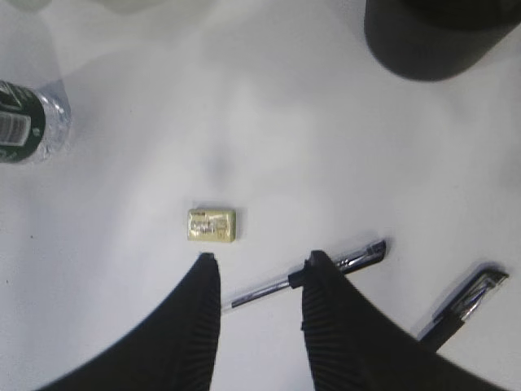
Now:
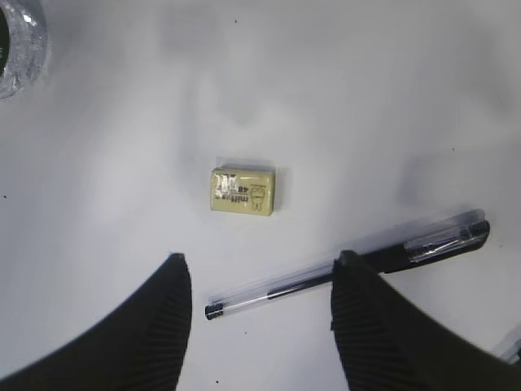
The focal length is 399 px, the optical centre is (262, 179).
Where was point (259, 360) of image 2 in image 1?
[227, 362]
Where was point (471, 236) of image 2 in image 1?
[374, 252]
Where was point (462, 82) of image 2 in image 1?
[359, 143]
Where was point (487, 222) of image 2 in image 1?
[383, 242]
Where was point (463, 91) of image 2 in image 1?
[360, 149]
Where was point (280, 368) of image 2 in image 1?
[244, 367]
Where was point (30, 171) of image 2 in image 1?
[53, 217]
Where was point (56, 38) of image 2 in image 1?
[78, 120]
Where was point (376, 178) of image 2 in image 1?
[307, 212]
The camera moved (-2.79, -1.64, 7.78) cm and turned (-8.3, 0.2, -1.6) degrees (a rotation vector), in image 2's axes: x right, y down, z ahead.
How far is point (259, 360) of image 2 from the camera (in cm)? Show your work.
In image 1: (227, 362)
Lens distortion: small
Corrected for the turn = (227, 362) rotated by (8.3, -0.2, 1.6) degrees = (223, 295)
Disparity in y = 295 - 360 = -65 px
Pixels from centre = 295 - 179 = 116 px
Depth = (focal length × move down - pixels from centre × move ahead) / disparity = (399 × (-1.64) - 116 × 7.78) / (-65) = (-654.36 - 902.48) / (-65) = -1556.84 / (-65) = 24.0 cm
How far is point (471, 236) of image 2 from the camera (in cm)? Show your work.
In image 1: (374, 252)
Lens distortion: small
Corrected for the turn = (374, 252) rotated by (8.3, -0.2, 1.6) degrees = (369, 196)
Disparity in x = 369 - 471 = -102 px
Pixels from centre = 369 - 262 = 107 px
Depth = (focal length × move right - pixels from centre × move ahead) / disparity = (399 × (-2.79) - 107 × 7.78) / (-102) = (-1113.21 - 832.46) / (-102) = -1945.67 / (-102) = 19.1 cm
